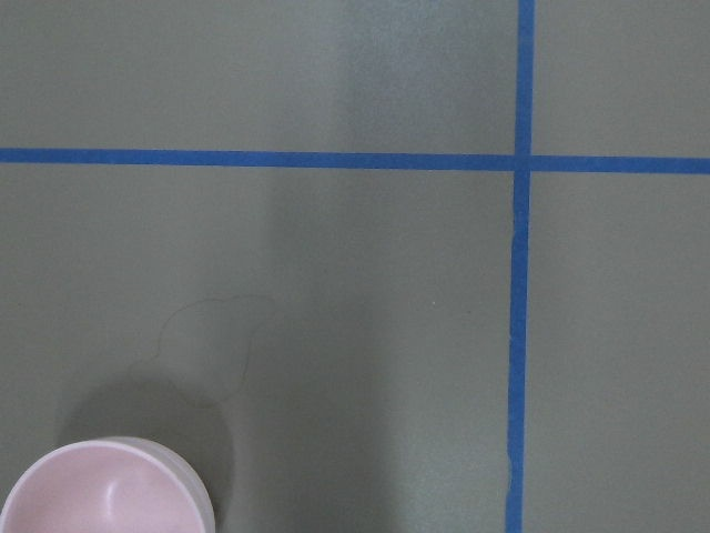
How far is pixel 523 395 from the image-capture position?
1.014 ft

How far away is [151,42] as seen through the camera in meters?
0.331

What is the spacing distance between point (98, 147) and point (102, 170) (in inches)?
0.61

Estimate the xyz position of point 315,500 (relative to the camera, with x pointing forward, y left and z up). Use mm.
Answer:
(319, 25, -147)

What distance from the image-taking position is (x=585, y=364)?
1.004 feet

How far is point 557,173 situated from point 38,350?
349 millimetres

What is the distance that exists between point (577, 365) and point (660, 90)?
0.563 feet

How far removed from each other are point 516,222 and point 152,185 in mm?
230

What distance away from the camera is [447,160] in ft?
1.031

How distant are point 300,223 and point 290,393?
107 millimetres

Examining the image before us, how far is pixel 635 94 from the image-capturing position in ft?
1.002

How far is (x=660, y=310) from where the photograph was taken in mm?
303

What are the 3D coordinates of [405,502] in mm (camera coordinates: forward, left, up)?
(314, -31, -146)

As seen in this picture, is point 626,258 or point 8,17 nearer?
point 626,258

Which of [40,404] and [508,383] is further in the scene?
[40,404]

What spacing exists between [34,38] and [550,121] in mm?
338

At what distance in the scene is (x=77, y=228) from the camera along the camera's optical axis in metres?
0.333

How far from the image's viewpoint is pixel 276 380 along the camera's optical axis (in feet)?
1.055

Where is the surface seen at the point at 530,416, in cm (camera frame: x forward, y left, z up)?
(30.8, -10.6, -9.2)

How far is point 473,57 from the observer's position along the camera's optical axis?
314 mm
